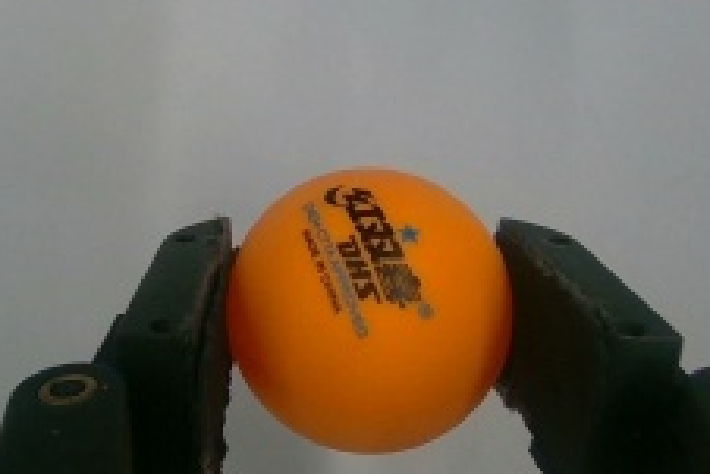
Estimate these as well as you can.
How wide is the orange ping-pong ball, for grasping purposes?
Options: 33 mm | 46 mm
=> 33 mm
